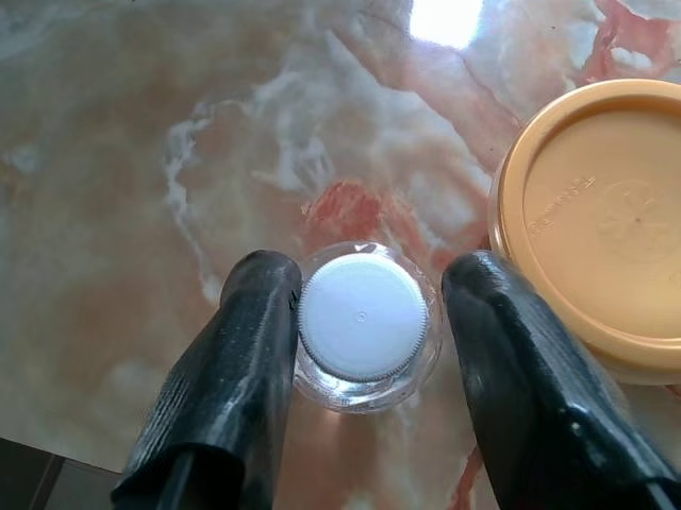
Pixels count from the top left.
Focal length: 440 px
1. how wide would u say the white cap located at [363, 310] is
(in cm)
2.8
